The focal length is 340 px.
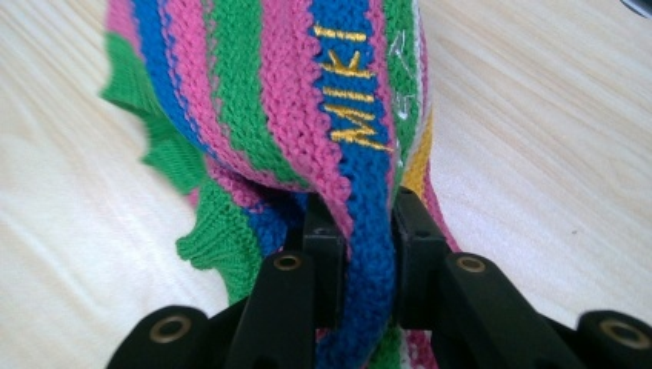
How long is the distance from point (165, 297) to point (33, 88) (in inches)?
5.01

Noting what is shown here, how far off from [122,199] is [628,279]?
0.223 metres

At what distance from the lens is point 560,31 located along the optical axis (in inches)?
6.15

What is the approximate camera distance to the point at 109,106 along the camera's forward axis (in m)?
0.164

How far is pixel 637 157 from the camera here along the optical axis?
145 mm

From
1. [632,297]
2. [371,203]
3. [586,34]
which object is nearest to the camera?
[371,203]

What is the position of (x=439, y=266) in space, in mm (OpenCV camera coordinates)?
(24, 18, 71)

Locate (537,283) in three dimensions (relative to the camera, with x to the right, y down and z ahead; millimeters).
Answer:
(88, 42, 138)

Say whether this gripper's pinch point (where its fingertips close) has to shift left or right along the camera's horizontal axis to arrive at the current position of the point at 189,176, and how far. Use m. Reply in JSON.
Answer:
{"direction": "left", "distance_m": 0.065}

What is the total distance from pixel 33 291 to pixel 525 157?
0.230m

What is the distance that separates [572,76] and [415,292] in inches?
5.65

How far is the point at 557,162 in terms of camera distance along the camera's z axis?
0.480 ft

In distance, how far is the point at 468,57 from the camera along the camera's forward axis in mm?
157

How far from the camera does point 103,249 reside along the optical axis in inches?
5.99

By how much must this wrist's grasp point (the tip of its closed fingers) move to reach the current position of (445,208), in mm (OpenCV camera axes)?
(43, 4, 34)

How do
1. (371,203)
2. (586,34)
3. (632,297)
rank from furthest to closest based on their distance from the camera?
(586,34), (632,297), (371,203)

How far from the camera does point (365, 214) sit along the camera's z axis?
7.4 cm

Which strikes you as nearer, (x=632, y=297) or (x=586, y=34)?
(x=632, y=297)

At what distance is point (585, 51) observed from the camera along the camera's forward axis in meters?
0.154

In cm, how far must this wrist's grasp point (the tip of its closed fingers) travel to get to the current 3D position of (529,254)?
8.6

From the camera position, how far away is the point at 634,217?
0.461 feet

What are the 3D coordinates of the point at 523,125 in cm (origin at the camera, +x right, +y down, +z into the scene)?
(8.9, -2.7, 15.0)

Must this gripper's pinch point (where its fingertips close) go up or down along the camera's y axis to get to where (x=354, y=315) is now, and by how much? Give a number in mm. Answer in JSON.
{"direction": "down", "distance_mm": 23}

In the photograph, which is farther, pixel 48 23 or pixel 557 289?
pixel 48 23

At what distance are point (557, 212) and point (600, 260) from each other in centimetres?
2.5

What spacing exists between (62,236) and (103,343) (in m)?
0.053
